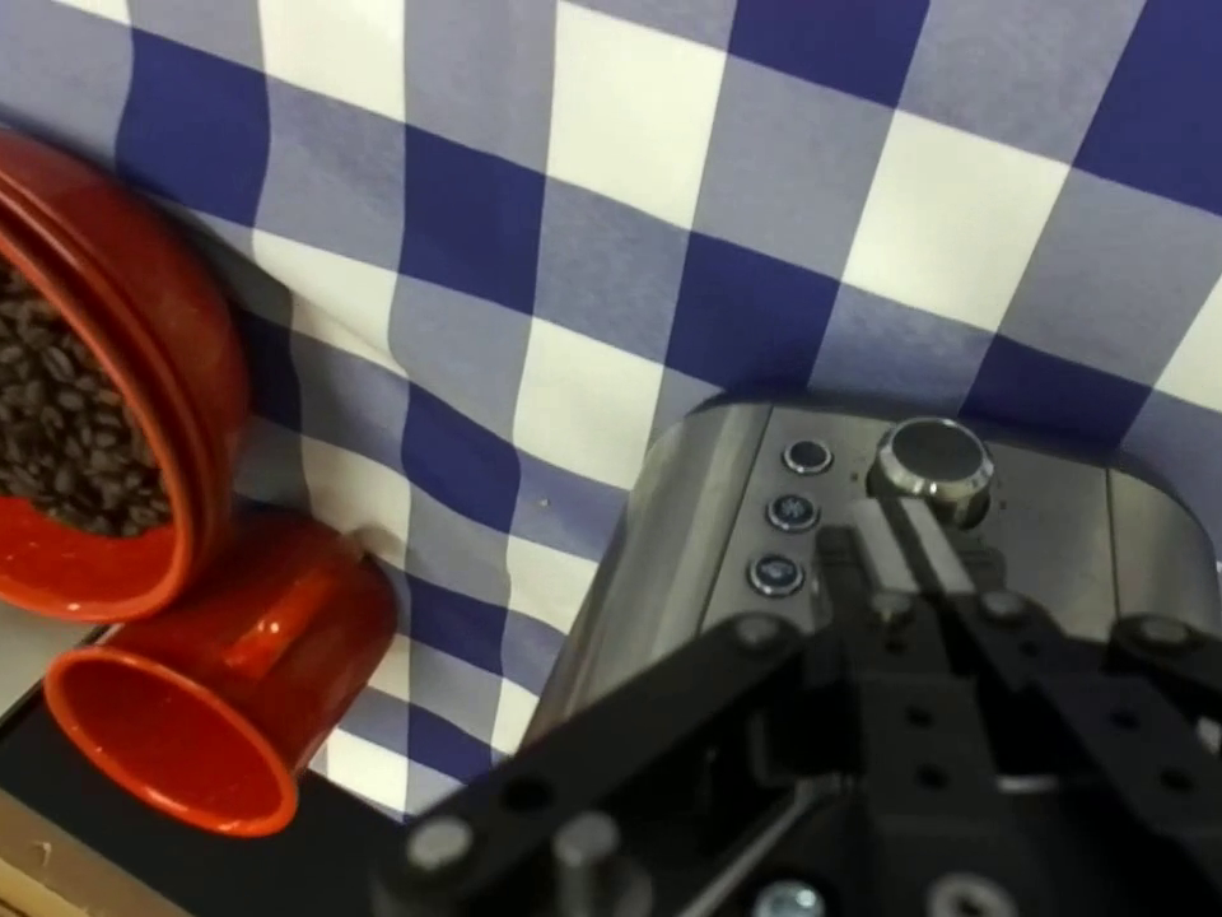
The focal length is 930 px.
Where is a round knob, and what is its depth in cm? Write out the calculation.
Location: (936, 461)
Opposite edges: (879, 445), (992, 488)
Span in the image = √((992 - 879)² + (488 - 445)²) = 121 px
Actual span ≈ 2.5 cm
Depth = focal length · actual span / span in the image = 930 · 2.5 / 121 = 19.2 cm
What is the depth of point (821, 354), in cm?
24.7
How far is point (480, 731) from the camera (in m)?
0.39
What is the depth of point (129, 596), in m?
0.29
